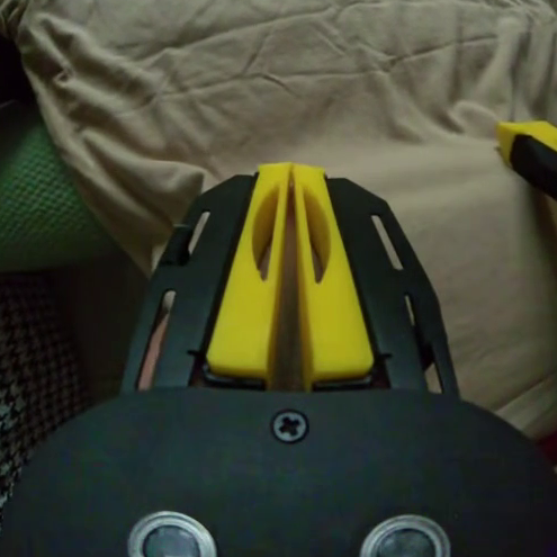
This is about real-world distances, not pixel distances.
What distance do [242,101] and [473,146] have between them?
15.7 centimetres

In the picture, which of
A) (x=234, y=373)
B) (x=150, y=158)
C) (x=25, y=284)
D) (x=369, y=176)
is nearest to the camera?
(x=234, y=373)

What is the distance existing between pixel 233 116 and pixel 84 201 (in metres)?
0.124

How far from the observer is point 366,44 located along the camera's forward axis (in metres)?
0.176

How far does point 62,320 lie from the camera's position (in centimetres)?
58.2

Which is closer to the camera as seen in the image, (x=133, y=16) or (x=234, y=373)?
(x=234, y=373)

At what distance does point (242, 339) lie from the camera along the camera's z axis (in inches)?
2.90

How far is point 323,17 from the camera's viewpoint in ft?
0.571

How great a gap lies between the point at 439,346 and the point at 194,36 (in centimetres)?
23.8

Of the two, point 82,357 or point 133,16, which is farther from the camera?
point 82,357

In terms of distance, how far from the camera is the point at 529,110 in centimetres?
18.7

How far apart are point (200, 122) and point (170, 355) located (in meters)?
0.170

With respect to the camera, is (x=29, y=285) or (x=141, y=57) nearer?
(x=141, y=57)

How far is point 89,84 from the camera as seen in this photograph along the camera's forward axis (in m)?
0.177

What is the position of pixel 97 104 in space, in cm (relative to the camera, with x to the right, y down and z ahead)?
(-13.3, -11.4, 18.0)

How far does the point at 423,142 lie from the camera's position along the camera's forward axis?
178 millimetres

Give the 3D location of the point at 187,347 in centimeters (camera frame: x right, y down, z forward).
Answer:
(-2.1, 1.6, 7.2)

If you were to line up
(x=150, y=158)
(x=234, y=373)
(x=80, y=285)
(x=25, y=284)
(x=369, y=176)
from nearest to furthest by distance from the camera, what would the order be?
1. (x=234, y=373)
2. (x=369, y=176)
3. (x=150, y=158)
4. (x=25, y=284)
5. (x=80, y=285)

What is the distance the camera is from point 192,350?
0.072 m

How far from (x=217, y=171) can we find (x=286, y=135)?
0.168 feet

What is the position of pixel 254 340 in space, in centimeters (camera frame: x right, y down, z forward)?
(-0.5, 1.4, 7.3)

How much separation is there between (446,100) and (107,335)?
0.698m

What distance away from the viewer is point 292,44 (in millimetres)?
178
